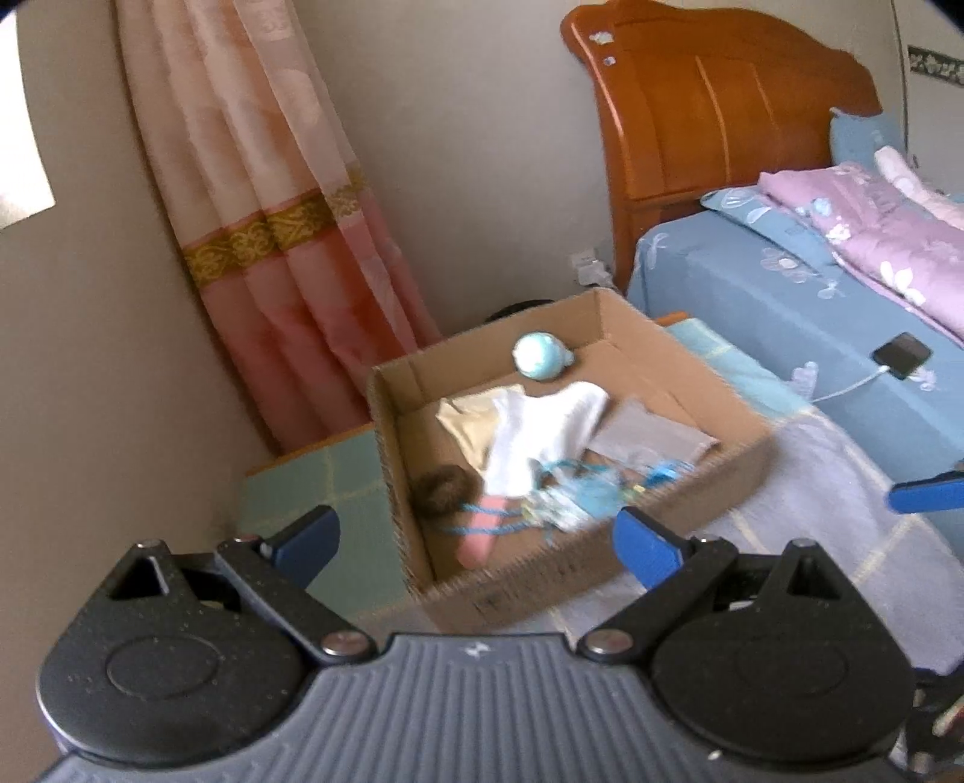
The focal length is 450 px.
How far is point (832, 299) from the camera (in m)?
0.655
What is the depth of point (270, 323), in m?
0.619
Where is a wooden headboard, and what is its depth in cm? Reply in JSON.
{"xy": [708, 99], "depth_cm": 89.3}
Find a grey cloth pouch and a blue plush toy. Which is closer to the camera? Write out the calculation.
Grey cloth pouch: pixel (637, 438), depth ≈ 33.4 cm
Blue plush toy: pixel (540, 355), depth ≈ 41.8 cm
Comparison: 33.4 < 41.8
Closer: grey cloth pouch
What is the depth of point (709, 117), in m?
0.913
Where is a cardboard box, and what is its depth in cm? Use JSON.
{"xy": [620, 349], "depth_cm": 45.5}
